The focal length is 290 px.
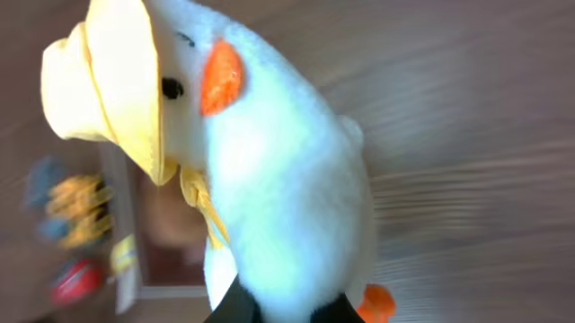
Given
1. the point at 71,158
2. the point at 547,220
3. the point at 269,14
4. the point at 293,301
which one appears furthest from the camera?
the point at 71,158

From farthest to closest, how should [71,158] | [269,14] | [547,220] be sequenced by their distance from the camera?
1. [71,158]
2. [269,14]
3. [547,220]

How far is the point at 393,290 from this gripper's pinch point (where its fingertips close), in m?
0.26

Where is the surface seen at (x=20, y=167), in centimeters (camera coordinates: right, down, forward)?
(-44.4, 1.2, 48.4)

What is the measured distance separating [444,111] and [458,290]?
0.17m

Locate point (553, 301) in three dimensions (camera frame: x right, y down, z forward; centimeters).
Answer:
(23.9, 12.5, 25.8)

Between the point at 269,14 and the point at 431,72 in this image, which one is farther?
the point at 269,14

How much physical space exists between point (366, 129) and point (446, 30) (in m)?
0.12

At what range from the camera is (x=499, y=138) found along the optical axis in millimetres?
265

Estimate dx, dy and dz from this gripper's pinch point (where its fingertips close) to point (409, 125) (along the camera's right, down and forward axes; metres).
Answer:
(0.124, -0.070, 0.195)

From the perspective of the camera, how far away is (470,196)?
0.28m

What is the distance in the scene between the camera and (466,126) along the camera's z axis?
27.3 centimetres

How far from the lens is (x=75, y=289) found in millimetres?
429

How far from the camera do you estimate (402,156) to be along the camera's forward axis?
0.29 meters

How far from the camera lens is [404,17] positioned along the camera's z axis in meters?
0.29

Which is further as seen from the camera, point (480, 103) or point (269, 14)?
point (269, 14)

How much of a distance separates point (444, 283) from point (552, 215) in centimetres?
11.2

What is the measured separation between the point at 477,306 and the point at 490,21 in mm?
267

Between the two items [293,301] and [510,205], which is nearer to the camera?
[293,301]

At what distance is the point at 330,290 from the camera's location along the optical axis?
0.214 feet

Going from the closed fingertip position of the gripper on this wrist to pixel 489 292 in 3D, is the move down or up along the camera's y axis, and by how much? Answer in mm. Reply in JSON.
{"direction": "down", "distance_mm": 91}

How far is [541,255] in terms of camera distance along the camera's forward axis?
0.849 ft

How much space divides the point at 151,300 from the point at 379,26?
452 millimetres

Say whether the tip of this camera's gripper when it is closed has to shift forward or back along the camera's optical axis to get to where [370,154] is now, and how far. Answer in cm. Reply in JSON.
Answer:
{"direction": "forward", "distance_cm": 20.8}

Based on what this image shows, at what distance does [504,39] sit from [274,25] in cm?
22.6

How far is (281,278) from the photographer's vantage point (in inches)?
2.66

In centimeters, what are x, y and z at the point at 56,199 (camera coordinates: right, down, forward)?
(-32.8, 5.6, 41.4)
